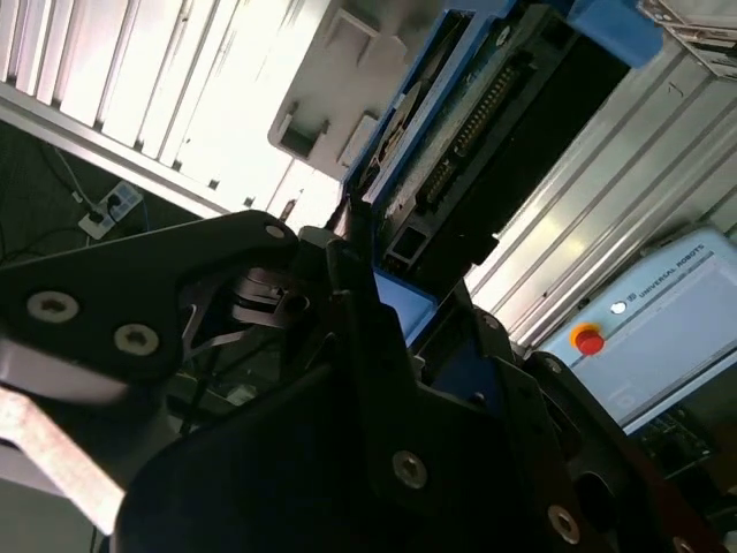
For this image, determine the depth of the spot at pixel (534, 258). 52.7 centimetres.
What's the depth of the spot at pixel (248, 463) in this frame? 6.4 centimetres.
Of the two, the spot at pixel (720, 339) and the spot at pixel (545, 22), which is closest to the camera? The spot at pixel (545, 22).
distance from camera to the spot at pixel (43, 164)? 129.1 centimetres.
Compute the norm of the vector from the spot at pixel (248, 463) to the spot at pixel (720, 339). 67.2 centimetres.
